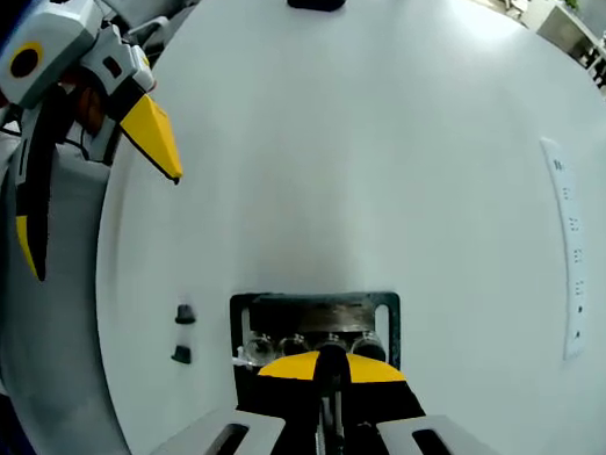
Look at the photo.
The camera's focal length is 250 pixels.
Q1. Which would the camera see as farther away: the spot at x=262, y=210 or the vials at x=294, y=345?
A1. The spot at x=262, y=210.

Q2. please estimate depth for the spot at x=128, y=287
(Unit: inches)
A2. Around 8.3 in.

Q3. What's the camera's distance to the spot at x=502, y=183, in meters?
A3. Around 0.197 m.

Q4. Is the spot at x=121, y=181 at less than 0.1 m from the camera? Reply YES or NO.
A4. NO.

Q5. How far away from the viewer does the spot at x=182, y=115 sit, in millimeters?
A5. Around 249 mm.

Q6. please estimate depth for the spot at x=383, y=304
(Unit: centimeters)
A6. Around 18.2 cm.

